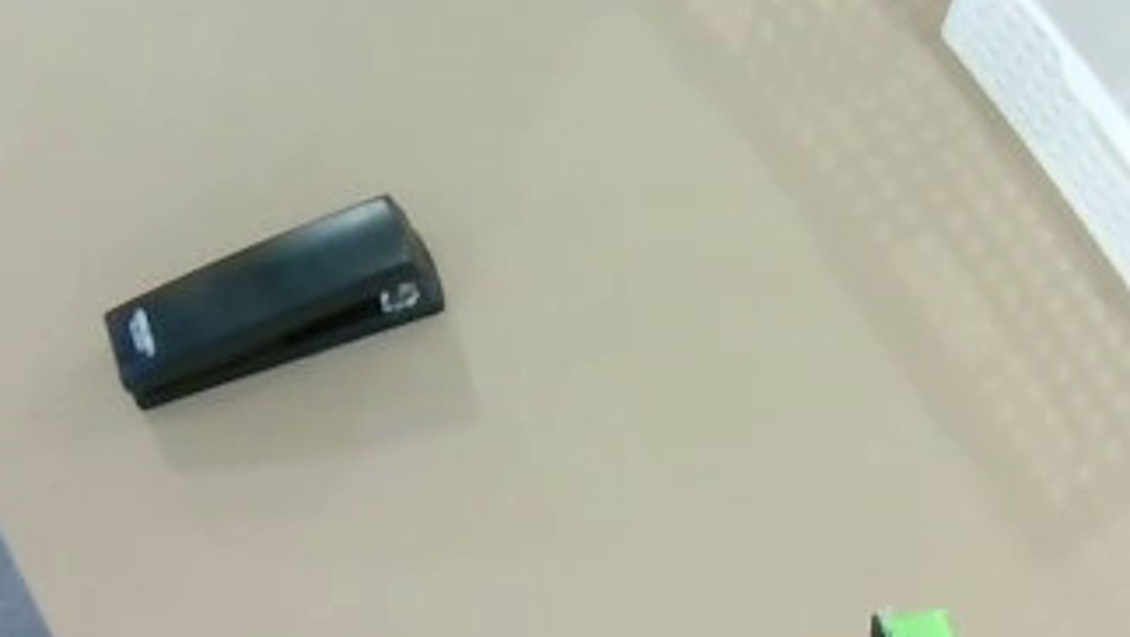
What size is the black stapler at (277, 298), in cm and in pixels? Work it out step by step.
Actual size: about 11.4 cm
Edge pixels: (116, 352), (425, 249)
Apparent size = sqrt((425 - 116)^2 + (352 - 249)^2) = 326 px
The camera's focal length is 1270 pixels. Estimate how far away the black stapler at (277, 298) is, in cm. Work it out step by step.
Depth = focal length * actual size / apparent size = 1270 * 11.4 / 326 = 44.4 cm
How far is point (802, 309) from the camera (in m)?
0.466
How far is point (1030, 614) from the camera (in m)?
0.427
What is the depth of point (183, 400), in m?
0.466
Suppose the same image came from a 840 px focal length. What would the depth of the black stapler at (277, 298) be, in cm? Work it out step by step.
Depth = focal length * actual size / apparent size = 840 * 11.4 / 326 = 29.4 cm
